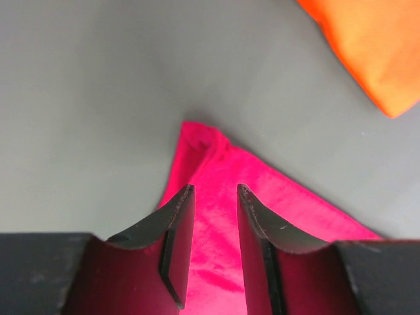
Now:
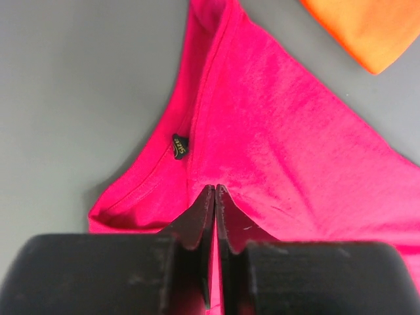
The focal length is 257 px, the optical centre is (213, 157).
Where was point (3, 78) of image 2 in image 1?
[47, 88]
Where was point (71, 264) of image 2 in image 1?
on the gripper
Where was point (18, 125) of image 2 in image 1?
[51, 133]
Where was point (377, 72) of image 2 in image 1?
[393, 116]
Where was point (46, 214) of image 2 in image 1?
[60, 224]
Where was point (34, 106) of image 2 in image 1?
[70, 117]
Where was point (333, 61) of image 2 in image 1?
[352, 102]
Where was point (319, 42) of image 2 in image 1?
[342, 84]
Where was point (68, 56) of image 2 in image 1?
[111, 74]
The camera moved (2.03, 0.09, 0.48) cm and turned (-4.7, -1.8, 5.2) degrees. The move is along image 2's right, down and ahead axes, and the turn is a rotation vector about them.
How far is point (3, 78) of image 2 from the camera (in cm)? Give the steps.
Same point in image 1: (47, 88)
Lens distortion: small
Without the rotation = (47, 88) rotated by (4.7, 1.8, -5.2) degrees = (48, 82)
Shift in x = 48 - 3 = 45 px
Pixels from centre = 48 - 213 = -165 px
Depth = (focal length * move right - pixels from centre * move ahead) / shift = (257 * 2.03 - (-165) * 0.48) / 45 = (521.71 - (-79.2)) / 45 = 600.91 / 45 = 13.4 cm
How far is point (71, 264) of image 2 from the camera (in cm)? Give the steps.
Same point in image 1: it moves with the camera, so can't triangulate
Depth ≈ 3.2 cm
